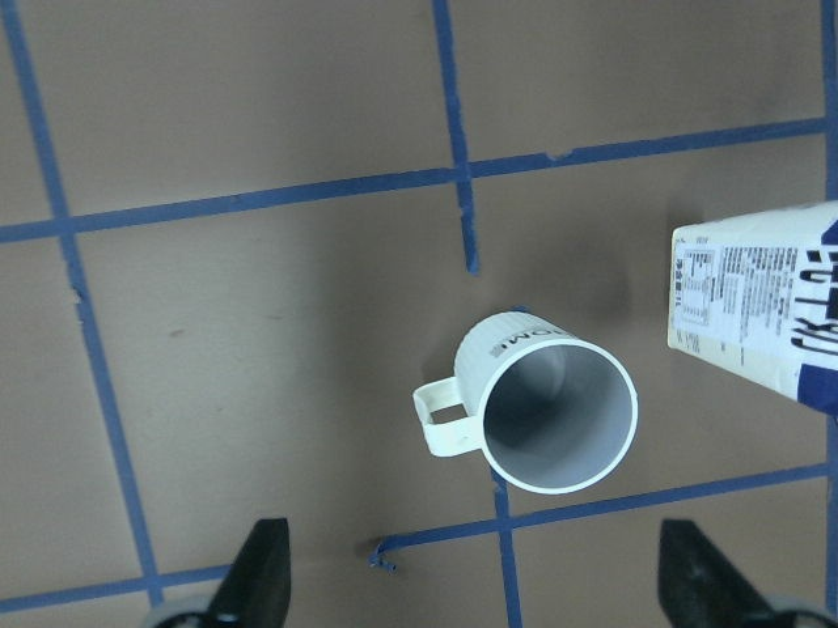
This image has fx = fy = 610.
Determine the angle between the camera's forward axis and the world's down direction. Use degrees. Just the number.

10

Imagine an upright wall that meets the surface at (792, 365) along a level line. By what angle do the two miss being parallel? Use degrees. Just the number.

3

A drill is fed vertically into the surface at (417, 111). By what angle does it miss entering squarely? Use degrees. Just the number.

0

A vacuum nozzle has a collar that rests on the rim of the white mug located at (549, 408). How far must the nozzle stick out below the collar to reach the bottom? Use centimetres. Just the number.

9.3

